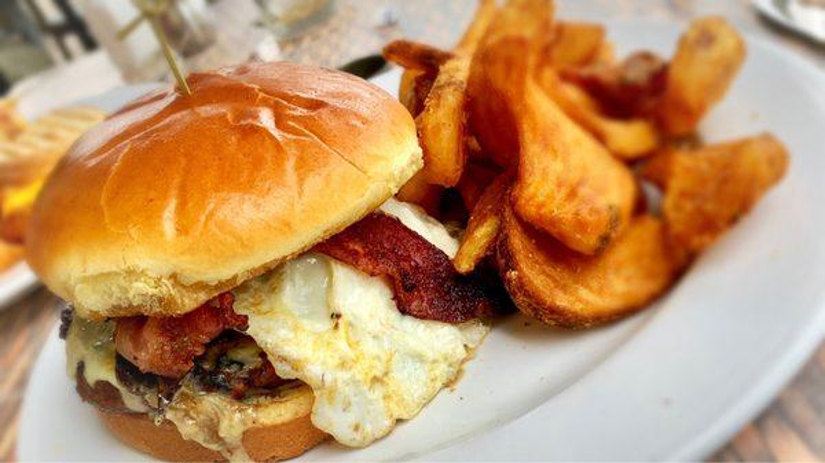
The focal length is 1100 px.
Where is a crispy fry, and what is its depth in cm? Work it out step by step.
Location: (582, 275)
Edges: (499, 271), (675, 274)
Size in pixels = √((675 - 499)² + (274 - 271)²) = 176 px
True size ≈ 5.2 cm
Distance = focal length · true size / size in pixels = 1100 · 5.2 / 176 = 32.5 cm
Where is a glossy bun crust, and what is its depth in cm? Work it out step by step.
Location: (216, 184)
Edges: (29, 261), (406, 110)
Size in pixels = √((406 - 29)² + (261 - 110)²) = 406 px
True size ≈ 11.3 cm
Distance = focal length · true size / size in pixels = 1100 · 11.3 / 406 = 30.6 cm
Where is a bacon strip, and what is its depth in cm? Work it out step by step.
Location: (410, 269)
Edges: (344, 230), (488, 315)
Size in pixels = √((488 - 344)² + (315 - 230)²) = 167 px
True size ≈ 5.0 cm
Distance = focal length · true size / size in pixels = 1100 · 5.0 / 167 = 32.9 cm
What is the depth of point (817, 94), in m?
0.359
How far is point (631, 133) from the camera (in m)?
0.377
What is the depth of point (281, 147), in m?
0.304
